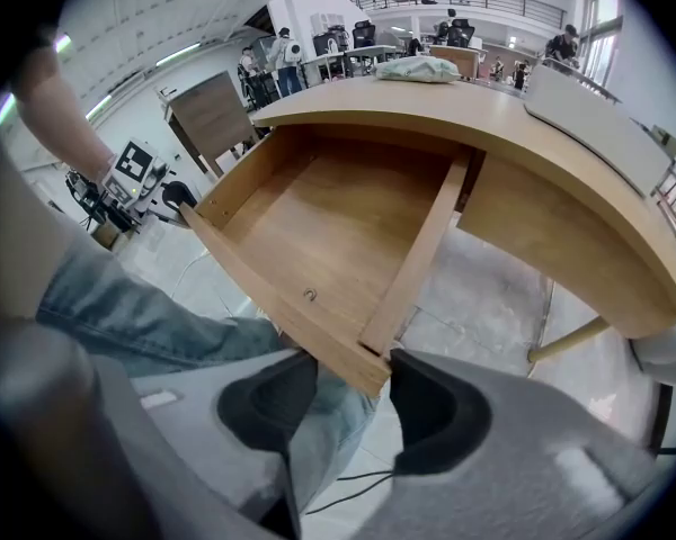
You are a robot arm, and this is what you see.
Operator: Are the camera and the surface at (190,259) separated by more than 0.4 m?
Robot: yes
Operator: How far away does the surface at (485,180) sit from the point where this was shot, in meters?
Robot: 0.12 m
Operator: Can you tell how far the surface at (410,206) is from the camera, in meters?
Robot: 0.18 m
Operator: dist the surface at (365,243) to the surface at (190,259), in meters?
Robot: 1.08 m
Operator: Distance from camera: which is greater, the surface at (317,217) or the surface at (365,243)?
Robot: the surface at (317,217)
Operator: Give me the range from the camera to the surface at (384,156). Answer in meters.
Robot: 0.23 m
